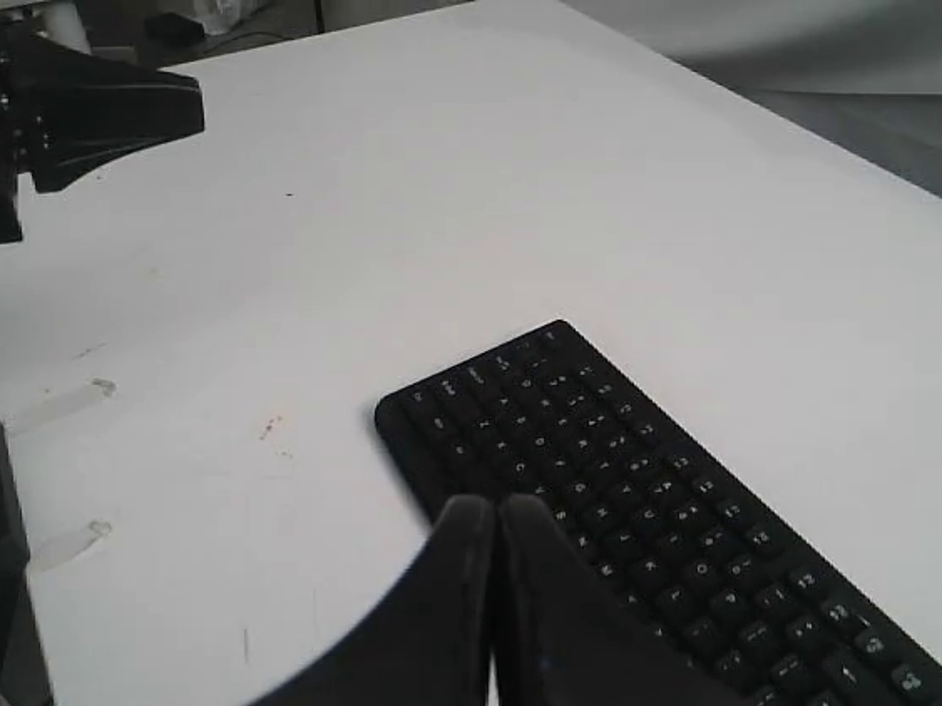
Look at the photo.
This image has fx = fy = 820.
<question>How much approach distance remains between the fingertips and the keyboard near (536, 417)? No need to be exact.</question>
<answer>~326 millimetres</answer>
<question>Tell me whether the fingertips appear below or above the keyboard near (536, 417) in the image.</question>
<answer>below</answer>
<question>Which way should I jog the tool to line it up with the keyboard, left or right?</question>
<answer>right</answer>
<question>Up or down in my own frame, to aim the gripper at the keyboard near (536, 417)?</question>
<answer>down</answer>
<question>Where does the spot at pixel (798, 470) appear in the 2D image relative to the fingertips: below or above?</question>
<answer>above</answer>
